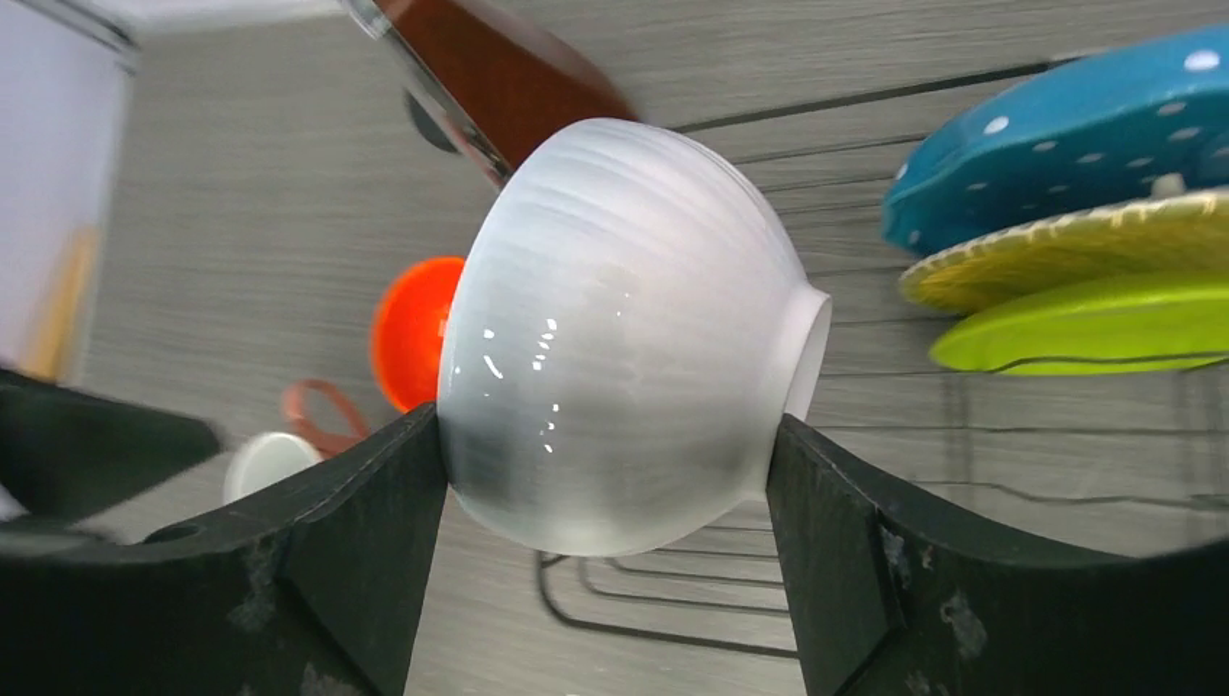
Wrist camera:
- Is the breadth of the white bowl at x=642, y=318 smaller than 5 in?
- yes
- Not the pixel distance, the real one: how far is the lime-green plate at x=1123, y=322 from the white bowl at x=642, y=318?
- Close to 8.6 in.
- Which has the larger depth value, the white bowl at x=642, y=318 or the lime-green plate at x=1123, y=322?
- Looks like the lime-green plate.
